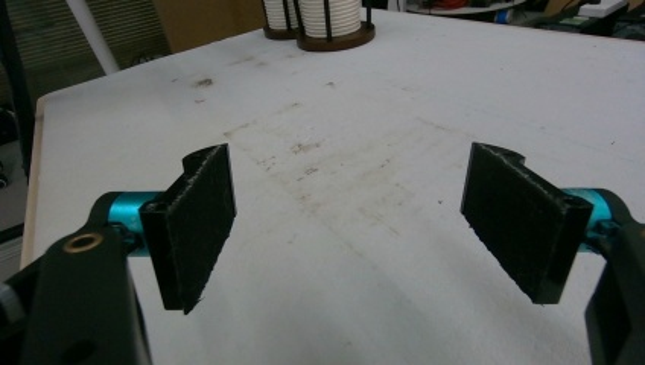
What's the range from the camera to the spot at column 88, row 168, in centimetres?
26.2

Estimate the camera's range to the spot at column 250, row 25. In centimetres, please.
173.1

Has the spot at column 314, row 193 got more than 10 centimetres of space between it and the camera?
yep

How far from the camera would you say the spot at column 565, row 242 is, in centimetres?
6.8

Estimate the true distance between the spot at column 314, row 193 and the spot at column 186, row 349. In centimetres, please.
10.2

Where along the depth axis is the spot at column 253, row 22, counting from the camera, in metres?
1.737

